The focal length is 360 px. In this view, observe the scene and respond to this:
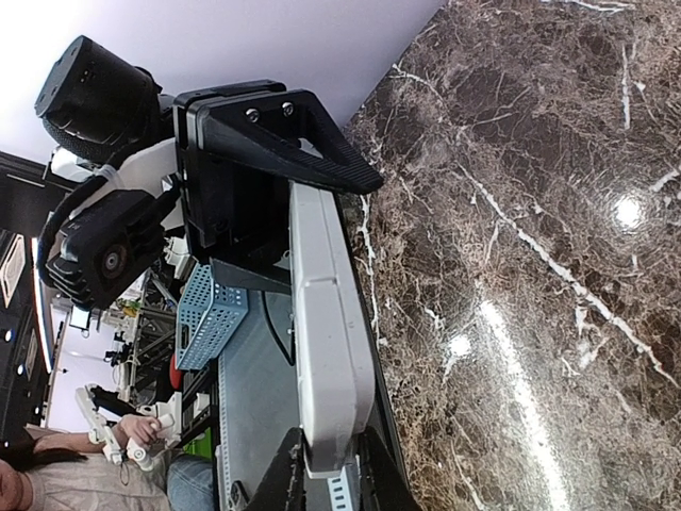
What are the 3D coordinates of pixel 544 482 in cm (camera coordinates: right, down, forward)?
(15.1, 15.9, 19.3)

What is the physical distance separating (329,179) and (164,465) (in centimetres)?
101.6

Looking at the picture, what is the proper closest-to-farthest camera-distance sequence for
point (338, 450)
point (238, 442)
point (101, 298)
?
point (338, 450), point (101, 298), point (238, 442)

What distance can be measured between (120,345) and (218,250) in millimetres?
3528

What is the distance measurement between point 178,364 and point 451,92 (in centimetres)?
79.2

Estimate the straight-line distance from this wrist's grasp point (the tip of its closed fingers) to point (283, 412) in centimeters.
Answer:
45.1

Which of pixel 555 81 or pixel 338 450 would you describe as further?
pixel 555 81

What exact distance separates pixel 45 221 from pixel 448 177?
0.89 m

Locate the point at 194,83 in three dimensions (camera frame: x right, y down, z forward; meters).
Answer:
(-0.218, -0.276, 0.511)

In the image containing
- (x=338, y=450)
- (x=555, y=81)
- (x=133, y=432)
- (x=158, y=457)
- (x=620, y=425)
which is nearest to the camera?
(x=338, y=450)

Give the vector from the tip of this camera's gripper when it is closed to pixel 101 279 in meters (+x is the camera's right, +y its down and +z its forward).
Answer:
(-0.093, -0.043, 0.034)

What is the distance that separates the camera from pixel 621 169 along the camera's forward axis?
0.20 metres

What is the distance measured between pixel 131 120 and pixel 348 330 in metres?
0.19

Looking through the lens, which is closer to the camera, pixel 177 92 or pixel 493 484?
pixel 493 484

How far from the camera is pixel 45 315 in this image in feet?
11.11

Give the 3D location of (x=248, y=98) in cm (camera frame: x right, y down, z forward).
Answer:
(-3.8, -7.3, 15.6)

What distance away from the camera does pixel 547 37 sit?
275 millimetres

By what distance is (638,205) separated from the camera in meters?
0.19

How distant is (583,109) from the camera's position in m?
0.24

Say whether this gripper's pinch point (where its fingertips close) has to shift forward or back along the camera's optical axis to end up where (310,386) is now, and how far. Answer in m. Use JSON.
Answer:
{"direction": "back", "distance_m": 0.017}

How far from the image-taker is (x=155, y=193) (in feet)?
0.57

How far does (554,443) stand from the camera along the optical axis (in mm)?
198

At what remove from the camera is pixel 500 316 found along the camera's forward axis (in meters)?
0.27

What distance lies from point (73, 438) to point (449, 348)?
1.06 meters

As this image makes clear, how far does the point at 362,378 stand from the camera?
0.08m

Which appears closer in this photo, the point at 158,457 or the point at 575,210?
the point at 575,210

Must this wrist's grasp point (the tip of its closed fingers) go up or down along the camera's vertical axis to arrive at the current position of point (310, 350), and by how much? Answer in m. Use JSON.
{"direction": "up", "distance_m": 0.030}
